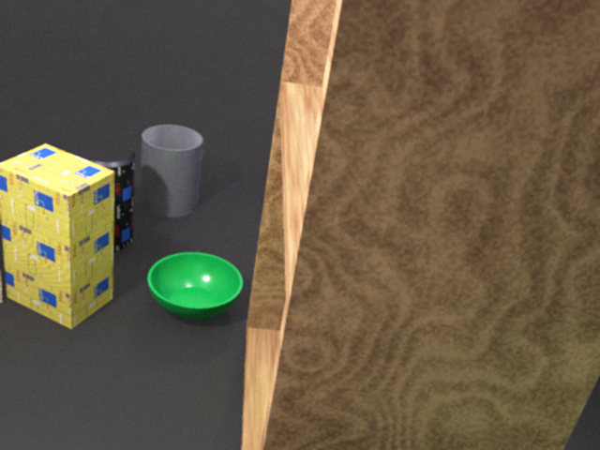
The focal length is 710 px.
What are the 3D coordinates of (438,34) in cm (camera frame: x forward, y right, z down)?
(28.7, 5.6, -7.7)

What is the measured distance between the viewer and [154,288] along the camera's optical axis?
2.558 ft

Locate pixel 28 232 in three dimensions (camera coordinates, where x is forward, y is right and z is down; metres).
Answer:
(0.702, -0.267, 0.008)

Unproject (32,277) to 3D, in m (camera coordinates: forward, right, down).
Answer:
(0.728, -0.273, 0.053)

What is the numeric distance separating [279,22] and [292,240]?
152.3cm

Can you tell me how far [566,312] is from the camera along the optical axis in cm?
36.5

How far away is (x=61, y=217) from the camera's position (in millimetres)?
671

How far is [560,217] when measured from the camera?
1.098 feet

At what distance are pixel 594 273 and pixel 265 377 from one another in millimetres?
406

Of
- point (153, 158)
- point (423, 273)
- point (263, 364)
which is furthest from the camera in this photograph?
point (153, 158)

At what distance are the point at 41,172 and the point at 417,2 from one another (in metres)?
0.499

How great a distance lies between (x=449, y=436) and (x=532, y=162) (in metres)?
0.175

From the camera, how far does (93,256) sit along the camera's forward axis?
723 mm

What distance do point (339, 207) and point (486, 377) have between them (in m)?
0.136

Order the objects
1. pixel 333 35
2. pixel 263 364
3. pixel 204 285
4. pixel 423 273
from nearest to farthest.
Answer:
pixel 333 35 < pixel 423 273 < pixel 263 364 < pixel 204 285

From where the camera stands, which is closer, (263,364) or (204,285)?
(263,364)

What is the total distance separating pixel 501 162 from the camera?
12.54 inches

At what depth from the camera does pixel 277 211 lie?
2.239 ft

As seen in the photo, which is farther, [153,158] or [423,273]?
[153,158]

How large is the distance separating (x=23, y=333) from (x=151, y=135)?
0.335 metres

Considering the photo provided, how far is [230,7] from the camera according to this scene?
187.9 centimetres

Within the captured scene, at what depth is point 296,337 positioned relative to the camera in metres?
0.367

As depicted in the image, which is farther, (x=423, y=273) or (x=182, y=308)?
(x=182, y=308)
